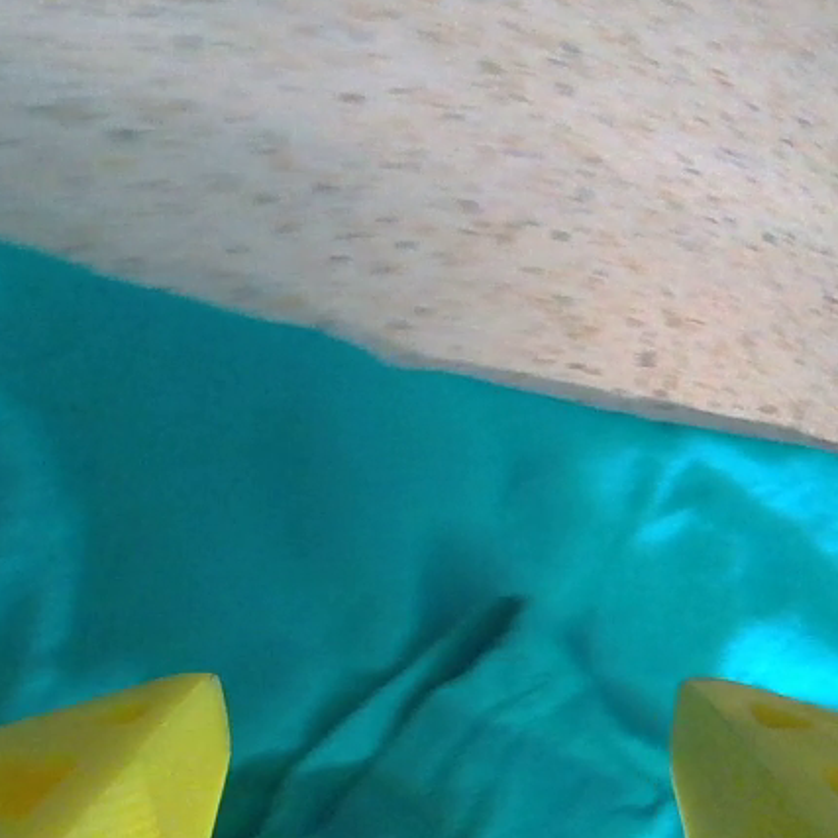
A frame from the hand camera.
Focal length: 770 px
The gripper's remaining advance to be level with the teal cloth located at (452, 585) is 2.2 inches.
